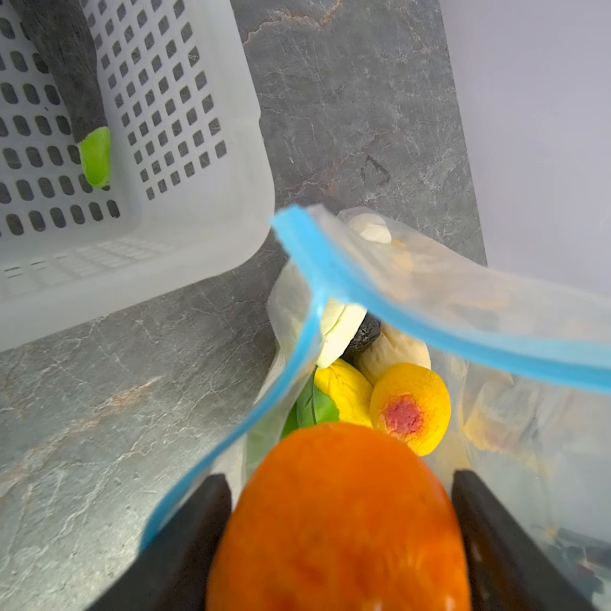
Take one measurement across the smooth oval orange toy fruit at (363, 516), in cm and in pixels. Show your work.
True size: about 4.8 cm
Edge pixels: (231, 516), (456, 516)
Apparent size = 456 - 231 = 225 px
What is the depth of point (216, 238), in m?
0.157
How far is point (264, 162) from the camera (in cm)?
17.1
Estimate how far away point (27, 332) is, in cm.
11.1
